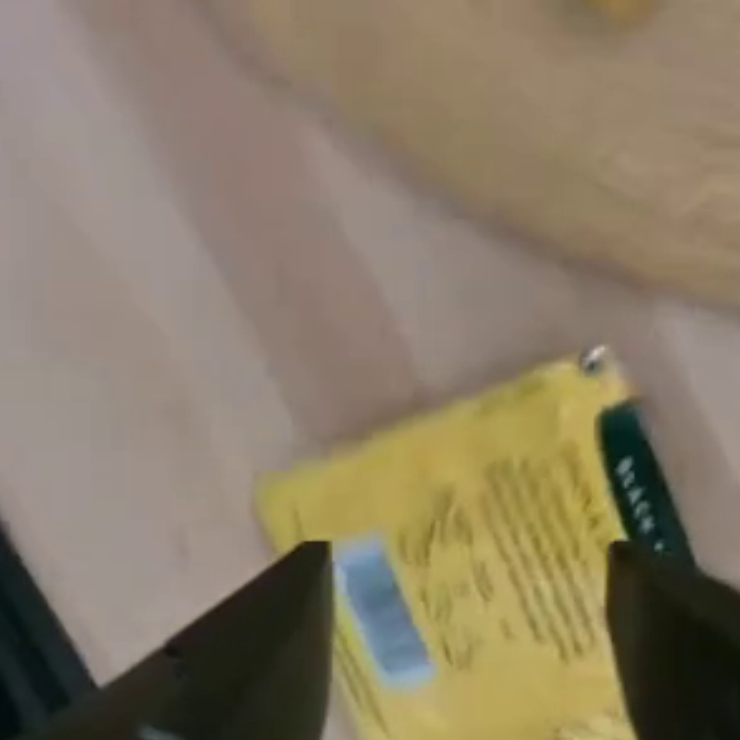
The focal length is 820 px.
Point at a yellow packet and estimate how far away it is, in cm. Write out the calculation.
Pixel: (471, 509)
Opposite edges: (430, 414), (553, 718)
Span in the image = sqrt((553 - 430)^2 + (718 - 414)^2) = 328 px
Actual span ≈ 6.3 cm
Distance from the camera = focal length * actual span / span in the image = 820 * 6.3 / 328 = 15.8 cm
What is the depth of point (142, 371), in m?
0.164
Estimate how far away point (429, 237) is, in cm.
15.0
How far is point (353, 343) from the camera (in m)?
0.156
